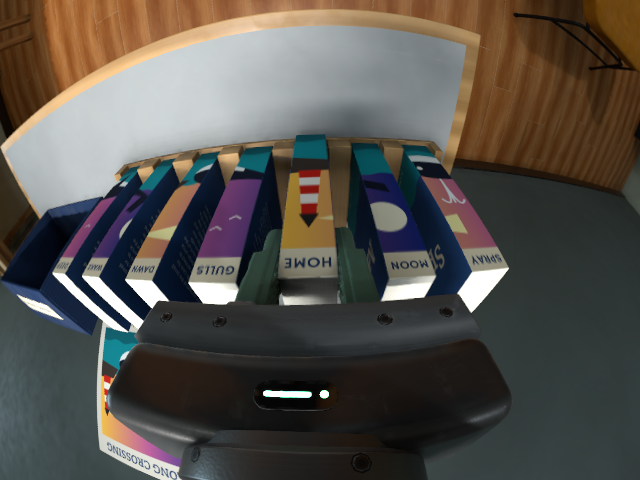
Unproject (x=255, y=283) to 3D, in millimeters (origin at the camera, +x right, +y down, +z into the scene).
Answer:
(-29, 19, 107)

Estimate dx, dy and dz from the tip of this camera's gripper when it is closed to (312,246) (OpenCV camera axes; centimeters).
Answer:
(0.2, 0.3, -3.0)

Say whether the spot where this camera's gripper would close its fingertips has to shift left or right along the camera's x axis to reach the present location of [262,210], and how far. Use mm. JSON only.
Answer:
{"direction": "left", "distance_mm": 42}

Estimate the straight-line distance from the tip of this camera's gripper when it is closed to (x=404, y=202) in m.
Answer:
0.08

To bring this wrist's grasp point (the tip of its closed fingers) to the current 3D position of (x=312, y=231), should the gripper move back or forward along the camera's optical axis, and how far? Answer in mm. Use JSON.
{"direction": "back", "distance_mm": 22}

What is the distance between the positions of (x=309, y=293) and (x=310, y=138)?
16.7 centimetres

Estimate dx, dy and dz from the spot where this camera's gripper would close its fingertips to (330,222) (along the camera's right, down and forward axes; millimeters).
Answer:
(13, -11, -17)

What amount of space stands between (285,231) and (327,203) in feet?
0.12

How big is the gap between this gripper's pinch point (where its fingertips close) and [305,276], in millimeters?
46

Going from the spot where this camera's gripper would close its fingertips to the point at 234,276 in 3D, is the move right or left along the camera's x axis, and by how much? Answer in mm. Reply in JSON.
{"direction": "left", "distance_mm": 43}

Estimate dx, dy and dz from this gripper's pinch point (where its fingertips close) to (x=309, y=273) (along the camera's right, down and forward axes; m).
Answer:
(0.001, 0.016, -0.042)

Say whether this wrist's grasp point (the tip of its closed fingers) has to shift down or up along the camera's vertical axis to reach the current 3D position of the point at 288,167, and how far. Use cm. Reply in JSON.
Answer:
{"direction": "up", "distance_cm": 7.8}

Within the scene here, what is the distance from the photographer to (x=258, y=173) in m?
0.21

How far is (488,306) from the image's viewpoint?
539mm

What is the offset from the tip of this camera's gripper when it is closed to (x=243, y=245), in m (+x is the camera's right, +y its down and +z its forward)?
(-0.042, 0.002, -0.012)

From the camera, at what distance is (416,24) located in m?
0.16

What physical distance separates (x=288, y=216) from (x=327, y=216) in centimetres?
2.4

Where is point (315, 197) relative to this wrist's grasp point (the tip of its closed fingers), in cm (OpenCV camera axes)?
(0.3, -3.0, 0.1)

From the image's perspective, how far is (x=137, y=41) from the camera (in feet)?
1.95

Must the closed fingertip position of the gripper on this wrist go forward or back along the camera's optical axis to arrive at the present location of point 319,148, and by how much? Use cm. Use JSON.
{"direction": "forward", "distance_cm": 5.3}
